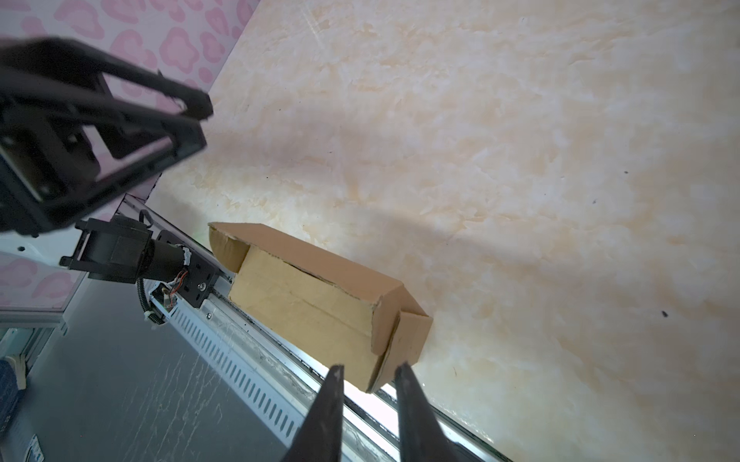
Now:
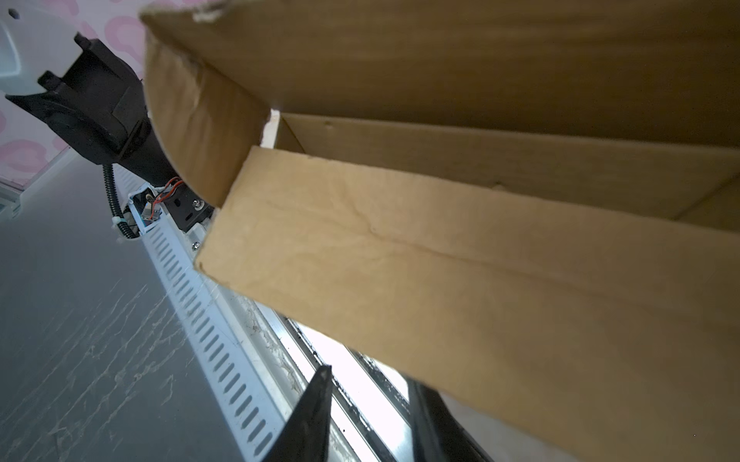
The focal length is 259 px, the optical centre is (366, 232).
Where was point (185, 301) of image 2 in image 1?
[213, 355]
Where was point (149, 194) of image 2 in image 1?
[164, 288]
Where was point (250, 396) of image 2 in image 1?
[269, 399]
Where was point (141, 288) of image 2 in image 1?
[180, 356]
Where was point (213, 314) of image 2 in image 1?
[233, 357]
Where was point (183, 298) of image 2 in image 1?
[211, 353]
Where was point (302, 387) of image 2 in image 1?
[298, 383]
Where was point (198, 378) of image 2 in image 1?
[235, 399]
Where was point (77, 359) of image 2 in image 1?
[153, 416]
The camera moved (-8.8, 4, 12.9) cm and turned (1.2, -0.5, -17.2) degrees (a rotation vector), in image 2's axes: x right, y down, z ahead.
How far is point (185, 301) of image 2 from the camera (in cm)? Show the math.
Match in image 1: (213, 355)
Lens distortion: small, but non-square pixels can throw off triangulation
Estimated depth ≈ 27.7 cm
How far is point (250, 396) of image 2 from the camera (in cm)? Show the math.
Match in image 1: (269, 399)
Lens distortion: small, but non-square pixels can throw off triangulation
Estimated depth ≈ 22.0 cm
